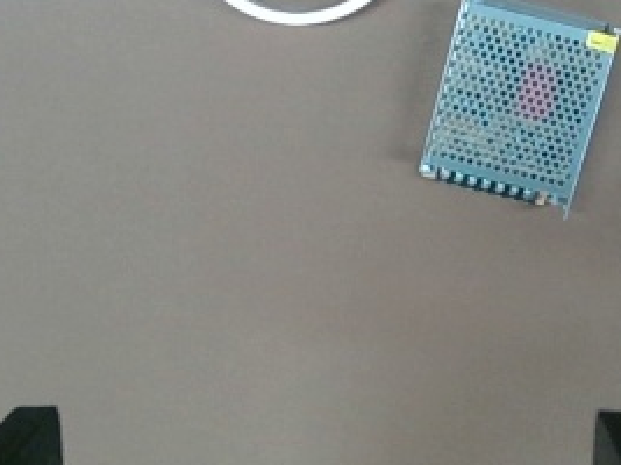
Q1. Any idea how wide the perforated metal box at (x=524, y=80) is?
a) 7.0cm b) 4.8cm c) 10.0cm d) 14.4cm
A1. c

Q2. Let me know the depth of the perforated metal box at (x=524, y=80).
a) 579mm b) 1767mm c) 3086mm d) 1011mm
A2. a

